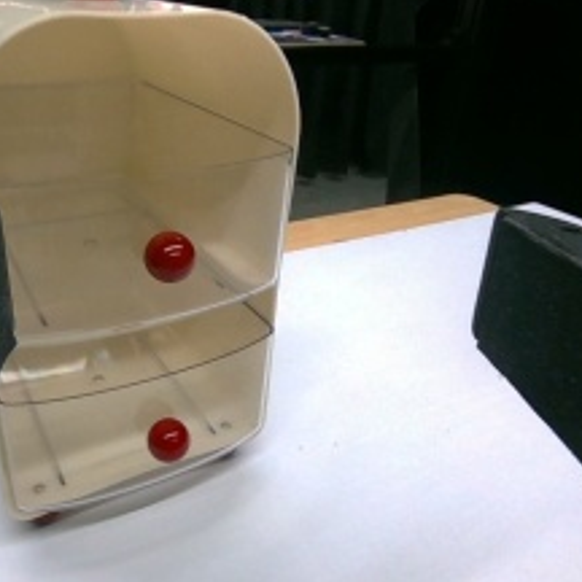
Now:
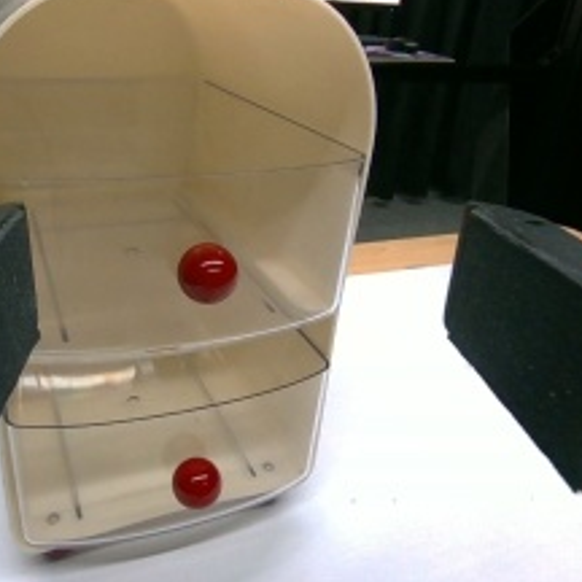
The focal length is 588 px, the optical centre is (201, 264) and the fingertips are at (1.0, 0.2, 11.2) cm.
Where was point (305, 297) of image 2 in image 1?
[248, 273]
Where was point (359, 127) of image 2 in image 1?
[286, 124]
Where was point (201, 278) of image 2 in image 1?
[164, 261]
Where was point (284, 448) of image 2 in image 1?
[238, 407]
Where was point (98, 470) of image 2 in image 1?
[73, 443]
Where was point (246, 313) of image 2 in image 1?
[198, 291]
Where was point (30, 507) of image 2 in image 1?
[18, 479]
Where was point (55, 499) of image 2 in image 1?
[38, 471]
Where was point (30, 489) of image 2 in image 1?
[17, 463]
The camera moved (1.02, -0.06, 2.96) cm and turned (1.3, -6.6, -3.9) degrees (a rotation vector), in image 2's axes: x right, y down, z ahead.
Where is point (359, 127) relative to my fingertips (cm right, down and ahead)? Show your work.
In image 1: (286, 124)
Lens distortion: small
Without the rotation = (286, 124) rotated by (-1.3, 6.6, 3.9) degrees = (365, 143)
Shift in y = 143 − 127 = 16 px
Pixels from centre = 143 − 264 = -121 px
Depth = (focal length × move down − pixels from centre × move ahead) ÷ shift = (588 × (-0.06) − (-121) × 2.96) ÷ 16 = (-35.28 − (-358.16)) ÷ 16 = 322.88 ÷ 16 = 20.2 cm
Right of the camera = (x − centre x) × depth ÷ focal length = (359 − 201) × 20.2 ÷ 588 = 5.4 cm
Down from the camera = (y − centre y) × depth ÷ focal length = (127 − 264) × 20.2 ÷ 588 = -4.7 cm
From the fingertips = (right, down, depth) − fingertips = (5.4, -4.7, 20.2) − (1.0, 0.2, 11.2) = (4.4, -4.9, 9.0) cm
Would the fingertips close on that exact spot? no
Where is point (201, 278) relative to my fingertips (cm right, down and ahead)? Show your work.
In image 1: (164, 261)
Lens distortion: small
Without the rotation = (164, 261) rotated by (-1.3, 6.6, 3.9) degrees = (232, 274)
Shift in x = 232 − 201 = 31 px
Pixels from centre = 232 − 201 = 31 px
Depth = (focal length × move right − pixels from centre × move ahead) ÷ shift = (588 × 1.02 − 31 × 2.96) ÷ 31 = (599.76 − 91.76) ÷ 31 = 508 ÷ 31 = 16.4 cm
Right of the camera = (x − centre x) × depth ÷ focal length = (201 − 201) × 16.4 ÷ 588 = 0.0 cm
Down from the camera = (y − centre y) × depth ÷ focal length = (278 − 264) × 16.4 ÷ 588 = 0.4 cm
From the fingertips = (right, down, depth) − fingertips = (0.0, 0.4, 16.4) − (1.0, 0.2, 11.2) = (-1.0, 0.2, 5.2) cm
Would the fingertips close on that exact spot? no
